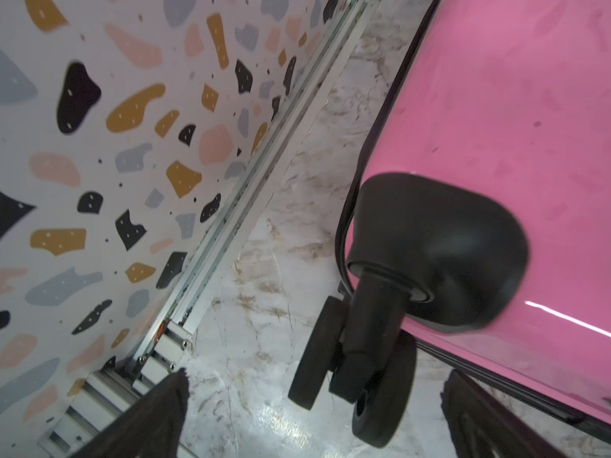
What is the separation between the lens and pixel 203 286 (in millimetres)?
344

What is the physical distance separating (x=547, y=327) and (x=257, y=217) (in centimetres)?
31.0

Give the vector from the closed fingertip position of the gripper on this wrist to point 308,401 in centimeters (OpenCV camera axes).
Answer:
(-0.3, 2.3, 2.4)

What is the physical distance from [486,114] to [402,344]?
10.6 centimetres

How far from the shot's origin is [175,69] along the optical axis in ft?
0.868

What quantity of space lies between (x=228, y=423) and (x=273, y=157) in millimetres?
323

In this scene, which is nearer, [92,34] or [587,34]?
[587,34]

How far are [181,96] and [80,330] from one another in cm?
26.2

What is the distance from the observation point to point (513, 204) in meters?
0.102

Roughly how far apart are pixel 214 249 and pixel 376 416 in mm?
307

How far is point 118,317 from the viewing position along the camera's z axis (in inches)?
12.89

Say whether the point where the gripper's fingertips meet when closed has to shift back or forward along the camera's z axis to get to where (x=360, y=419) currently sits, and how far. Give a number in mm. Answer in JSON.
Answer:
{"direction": "forward", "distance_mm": 22}

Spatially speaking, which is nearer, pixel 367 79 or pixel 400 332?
pixel 400 332

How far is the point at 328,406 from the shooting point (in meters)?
0.280

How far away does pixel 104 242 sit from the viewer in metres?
0.271

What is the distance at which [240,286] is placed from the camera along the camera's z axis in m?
0.331

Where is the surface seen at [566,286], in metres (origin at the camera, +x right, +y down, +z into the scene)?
(0.101, 0.021, 0.094)

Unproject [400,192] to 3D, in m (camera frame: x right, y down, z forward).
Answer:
(0.043, -0.015, 0.113)

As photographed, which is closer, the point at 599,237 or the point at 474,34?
the point at 599,237

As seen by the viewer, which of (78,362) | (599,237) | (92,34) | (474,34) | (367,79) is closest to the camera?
(599,237)

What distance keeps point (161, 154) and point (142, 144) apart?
0.023 metres

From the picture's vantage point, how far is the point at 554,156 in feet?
0.340

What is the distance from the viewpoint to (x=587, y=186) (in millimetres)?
99

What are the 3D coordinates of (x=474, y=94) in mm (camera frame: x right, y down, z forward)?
(79, -59, 118)

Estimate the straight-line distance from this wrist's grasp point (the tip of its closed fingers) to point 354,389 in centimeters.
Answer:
3.5

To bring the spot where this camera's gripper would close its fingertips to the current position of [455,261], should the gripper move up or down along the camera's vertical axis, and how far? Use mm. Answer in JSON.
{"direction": "up", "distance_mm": 40}

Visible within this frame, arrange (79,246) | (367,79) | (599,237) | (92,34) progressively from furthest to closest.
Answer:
(367,79) > (79,246) > (92,34) > (599,237)
